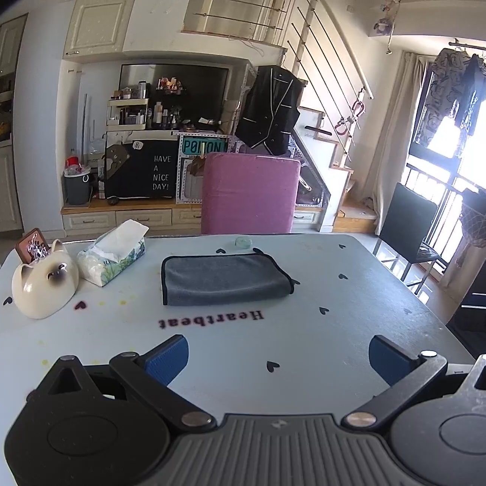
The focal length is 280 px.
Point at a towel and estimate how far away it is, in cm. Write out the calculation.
Pixel: (225, 279)
Edge pixels: (161, 283), (285, 272)
Size in the image = √((285 − 161)² + (283 − 272)²) = 124 px
Physical size ≈ 29.6 cm
Distance = focal length × physical size / size in the image = 280 × 29.6 / 124 = 66.8 cm
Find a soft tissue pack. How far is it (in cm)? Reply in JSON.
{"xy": [111, 258], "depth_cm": 53.1}
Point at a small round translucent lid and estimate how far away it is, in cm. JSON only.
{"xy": [244, 242], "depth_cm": 81.1}
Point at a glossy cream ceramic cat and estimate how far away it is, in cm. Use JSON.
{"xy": [44, 286], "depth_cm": 40.4}
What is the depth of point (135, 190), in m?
1.978
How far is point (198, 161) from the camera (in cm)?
196.8
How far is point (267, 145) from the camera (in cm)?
202.9
